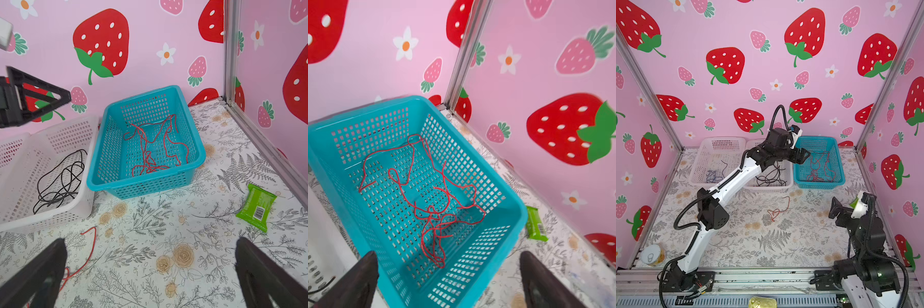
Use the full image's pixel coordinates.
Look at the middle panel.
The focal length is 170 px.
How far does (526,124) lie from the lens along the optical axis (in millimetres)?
472

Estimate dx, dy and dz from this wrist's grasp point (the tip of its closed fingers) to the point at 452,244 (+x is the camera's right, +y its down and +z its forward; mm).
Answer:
(-16, 116, 246)

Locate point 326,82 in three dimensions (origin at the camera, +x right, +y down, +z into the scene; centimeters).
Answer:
(-22.5, -11.1, 27.6)

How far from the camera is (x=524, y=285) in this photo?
8.9 centimetres

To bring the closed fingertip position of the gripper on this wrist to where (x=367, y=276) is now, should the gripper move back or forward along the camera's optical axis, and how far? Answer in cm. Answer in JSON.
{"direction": "back", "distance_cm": 1.7}

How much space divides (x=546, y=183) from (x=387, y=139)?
44.9 centimetres

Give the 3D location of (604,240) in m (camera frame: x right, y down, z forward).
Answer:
(0.378, 0.218, 0.478)

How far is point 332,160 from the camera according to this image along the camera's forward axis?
1.032 ft

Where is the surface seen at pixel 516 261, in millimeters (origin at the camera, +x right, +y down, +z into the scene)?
(114, 214, 369)

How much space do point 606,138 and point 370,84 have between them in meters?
0.49

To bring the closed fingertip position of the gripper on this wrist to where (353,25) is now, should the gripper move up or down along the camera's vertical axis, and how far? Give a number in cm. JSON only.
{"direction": "up", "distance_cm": 23.7}

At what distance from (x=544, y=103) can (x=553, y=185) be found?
0.22 m

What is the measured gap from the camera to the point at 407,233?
0.32 meters

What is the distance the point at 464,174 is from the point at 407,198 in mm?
132

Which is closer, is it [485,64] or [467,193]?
[467,193]

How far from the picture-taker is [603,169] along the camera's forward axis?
405 millimetres

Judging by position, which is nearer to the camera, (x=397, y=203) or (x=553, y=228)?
(x=397, y=203)

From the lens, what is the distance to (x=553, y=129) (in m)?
0.43

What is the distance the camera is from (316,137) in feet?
0.89

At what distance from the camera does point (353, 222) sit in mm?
220

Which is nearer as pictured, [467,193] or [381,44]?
[381,44]

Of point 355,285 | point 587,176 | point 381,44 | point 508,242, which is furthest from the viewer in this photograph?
point 587,176

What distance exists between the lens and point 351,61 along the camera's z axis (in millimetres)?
287

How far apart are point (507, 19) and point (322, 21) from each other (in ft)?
1.14

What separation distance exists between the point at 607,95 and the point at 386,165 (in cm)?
46.5

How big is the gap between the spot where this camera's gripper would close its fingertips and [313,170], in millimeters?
260

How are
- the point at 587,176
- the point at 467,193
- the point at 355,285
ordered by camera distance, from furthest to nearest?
the point at 587,176 > the point at 467,193 > the point at 355,285
